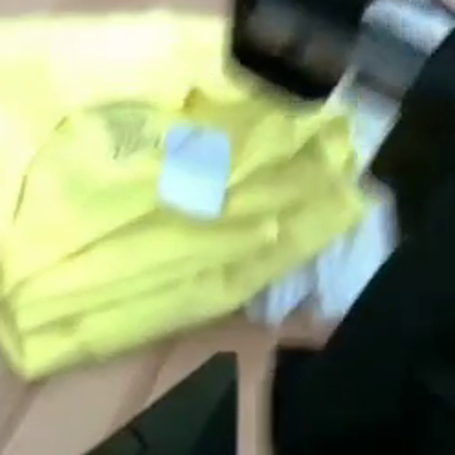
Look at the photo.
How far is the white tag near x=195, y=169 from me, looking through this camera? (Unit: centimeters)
29.9 cm

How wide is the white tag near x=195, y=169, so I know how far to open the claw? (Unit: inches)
1.3 in

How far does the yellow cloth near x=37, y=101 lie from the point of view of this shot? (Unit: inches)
12.6 in

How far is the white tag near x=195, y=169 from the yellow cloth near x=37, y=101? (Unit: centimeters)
9.9 cm

